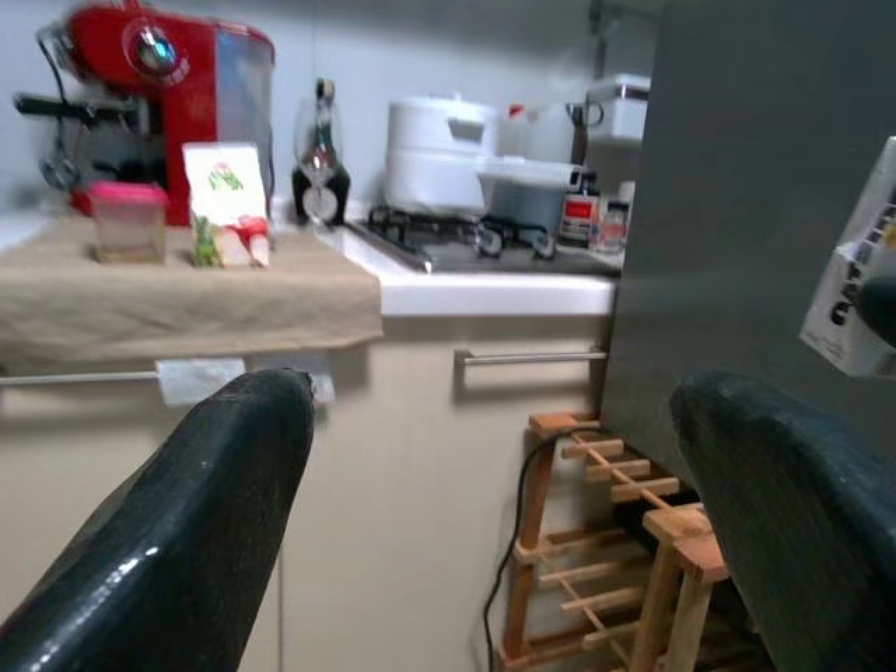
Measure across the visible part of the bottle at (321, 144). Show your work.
True size ≈ 23.3 cm
Endpoints: (321, 79), (321, 223)
Size in the image = 223 - 79 = 144 px
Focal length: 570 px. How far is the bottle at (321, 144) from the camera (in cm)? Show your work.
Depth = focal length · true size / size in the image = 570 · 23.3 / 144 = 92.2 cm
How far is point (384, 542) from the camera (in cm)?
68.5
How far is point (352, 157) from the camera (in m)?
1.065
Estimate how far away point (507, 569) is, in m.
0.760
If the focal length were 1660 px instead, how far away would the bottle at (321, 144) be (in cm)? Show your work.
Depth = focal length · true size / size in the image = 1660 · 23.3 / 144 = 268.6 cm
